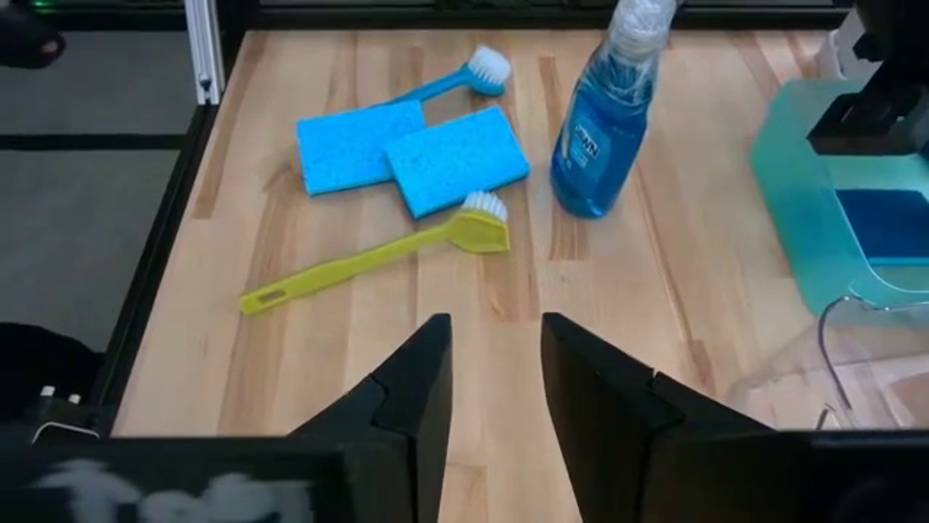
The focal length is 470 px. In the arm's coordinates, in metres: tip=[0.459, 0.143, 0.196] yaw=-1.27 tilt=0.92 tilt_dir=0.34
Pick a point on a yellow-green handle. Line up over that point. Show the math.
Yellow-green handle: pixel (324, 275)
Where the gripper would land: (495, 470)
Gap right in the image: about -0.116 m
Gap up in the image: about 0.124 m
Image right, in the arm's axes = (cos(yaw), sin(yaw)) = (cos(-1.27), sin(-1.27)) = (0.296, -0.955)
Image up, in the arm's axes = (-sin(yaw), cos(yaw)) = (0.955, 0.296)
Move = gap right * image right + gap up * image up = -0.116 * (0.296, -0.955) + 0.124 * (0.955, 0.296) = (0.084, 0.147) m
Goal = tip + move = (0.459, 0.143) + (0.084, 0.147) = (0.543, 0.290) m
Distance to move = sqrt(0.084^2 + 0.147^2) = 0.169 m
Already lined up (within 0.02 m)? 0.169 >= 0.02, so no
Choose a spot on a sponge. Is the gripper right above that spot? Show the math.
Sponge: pixel (343, 138)
Where the gripper would land: (495, 470)
Gap right in the image: about -0.115 m
Gap up in the image: about 0.242 m
Image right, in the arm's axes = (cos(yaw), sin(yaw)) = (cos(-1.27), sin(-1.27)) = (0.296, -0.955)
Image up, in the arm's axes = (-sin(yaw), cos(yaw)) = (0.955, 0.296)
Move = gap right * image right + gap up * image up = -0.115 * (0.296, -0.955) + 0.242 * (0.955, 0.296) = (0.197, 0.181) m
Goal = tip + move = (0.459, 0.143) + (0.197, 0.181) = (0.656, 0.324) m
Distance to move = sqrt(0.197^2 + 0.181^2) = 0.268 m
Lined up (within 0.02 m)? 0.268 >= 0.02, so no
